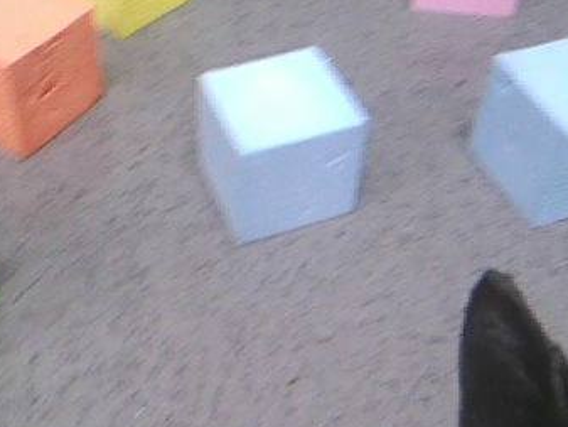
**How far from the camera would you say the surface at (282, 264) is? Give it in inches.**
The camera is 15 in from the surface at (282, 264).

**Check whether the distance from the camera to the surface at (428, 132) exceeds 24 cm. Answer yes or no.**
Yes.

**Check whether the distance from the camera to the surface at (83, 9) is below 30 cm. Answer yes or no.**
No.

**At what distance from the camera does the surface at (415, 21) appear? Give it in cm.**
52 cm.

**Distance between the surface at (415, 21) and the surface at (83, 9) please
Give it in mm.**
They're about 214 mm apart.

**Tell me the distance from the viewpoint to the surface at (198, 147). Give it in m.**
About 0.43 m from the camera.

